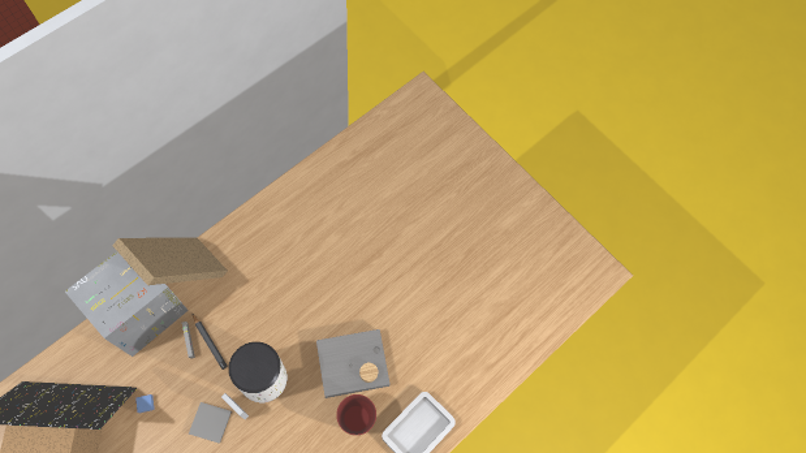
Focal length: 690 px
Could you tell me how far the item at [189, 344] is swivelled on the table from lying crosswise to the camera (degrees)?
73
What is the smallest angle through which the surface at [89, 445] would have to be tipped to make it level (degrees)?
90
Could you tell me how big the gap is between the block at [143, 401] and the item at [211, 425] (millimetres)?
64
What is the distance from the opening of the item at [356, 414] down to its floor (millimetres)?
53
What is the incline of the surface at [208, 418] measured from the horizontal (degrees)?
0
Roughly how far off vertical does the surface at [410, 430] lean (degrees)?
90
